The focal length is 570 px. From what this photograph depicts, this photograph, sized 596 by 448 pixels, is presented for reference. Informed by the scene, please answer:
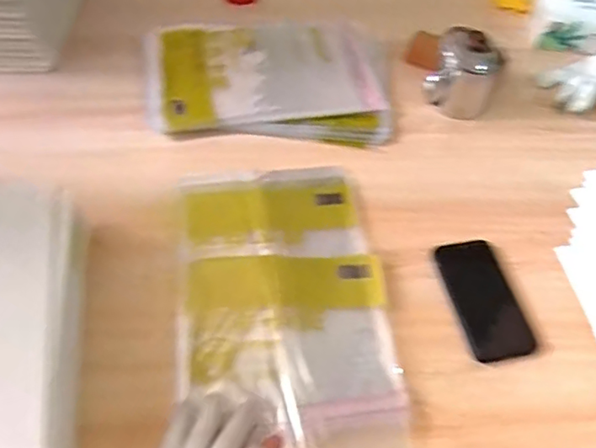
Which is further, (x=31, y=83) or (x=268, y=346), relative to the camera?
(x=31, y=83)

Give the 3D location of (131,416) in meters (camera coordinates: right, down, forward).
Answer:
(-0.167, 0.193, 0.569)

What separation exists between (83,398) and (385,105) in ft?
1.773

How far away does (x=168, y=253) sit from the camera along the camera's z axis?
66.9 cm

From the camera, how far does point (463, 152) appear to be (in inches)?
31.44

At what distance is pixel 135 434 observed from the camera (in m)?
0.565

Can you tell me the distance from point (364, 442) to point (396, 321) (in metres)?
0.135

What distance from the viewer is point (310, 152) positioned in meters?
0.773

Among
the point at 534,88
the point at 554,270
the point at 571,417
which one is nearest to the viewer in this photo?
the point at 571,417

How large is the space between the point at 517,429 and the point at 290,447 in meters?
0.227

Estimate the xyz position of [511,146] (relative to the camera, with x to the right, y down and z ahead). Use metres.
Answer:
(0.300, -0.108, 0.800)

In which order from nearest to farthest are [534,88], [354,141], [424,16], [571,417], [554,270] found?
[571,417]
[554,270]
[354,141]
[534,88]
[424,16]

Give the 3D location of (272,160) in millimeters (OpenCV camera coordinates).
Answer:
(-35, -85, 764)

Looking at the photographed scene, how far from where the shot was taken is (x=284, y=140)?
2.579 ft

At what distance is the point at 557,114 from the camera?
2.713 feet

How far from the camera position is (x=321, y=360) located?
59.4cm

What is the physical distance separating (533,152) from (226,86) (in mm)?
446

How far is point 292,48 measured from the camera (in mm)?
874

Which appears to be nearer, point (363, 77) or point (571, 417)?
point (571, 417)

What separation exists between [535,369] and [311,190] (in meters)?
0.332

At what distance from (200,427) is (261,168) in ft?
1.156

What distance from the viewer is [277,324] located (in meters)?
0.619

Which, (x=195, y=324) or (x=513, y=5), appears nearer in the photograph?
(x=195, y=324)
